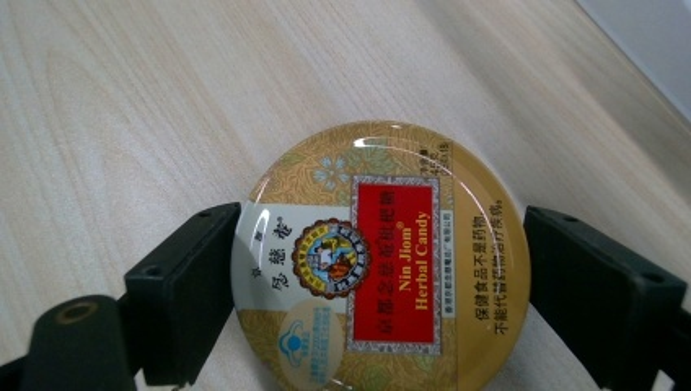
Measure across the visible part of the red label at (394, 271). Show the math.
Actual size ≈ 3.6 cm
Opposite edges: (393, 340), (397, 184)
Apparent size = √((397 - 393)² + (340 - 184)²) = 156 px
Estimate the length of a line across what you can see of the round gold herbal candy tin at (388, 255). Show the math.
Actual size ≈ 6.6 cm
Opposite edges: (233, 255), (527, 255)
Apparent size = 527 - 233 = 294 px
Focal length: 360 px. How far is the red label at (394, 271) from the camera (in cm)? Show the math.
Depth = focal length · actual size / apparent size = 360 · 3.6 / 156 = 8.3 cm
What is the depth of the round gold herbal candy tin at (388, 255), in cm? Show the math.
Depth = focal length · actual size / apparent size = 360 · 6.6 / 294 = 8.1 cm
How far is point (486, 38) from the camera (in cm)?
12.1
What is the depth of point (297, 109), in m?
0.116
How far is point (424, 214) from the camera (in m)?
0.084
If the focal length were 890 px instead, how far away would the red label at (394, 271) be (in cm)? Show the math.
Depth = focal length · actual size / apparent size = 890 · 3.6 / 156 = 20.5 cm
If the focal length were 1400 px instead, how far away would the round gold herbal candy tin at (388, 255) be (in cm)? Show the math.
Depth = focal length · actual size / apparent size = 1400 · 6.6 / 294 = 31.4 cm
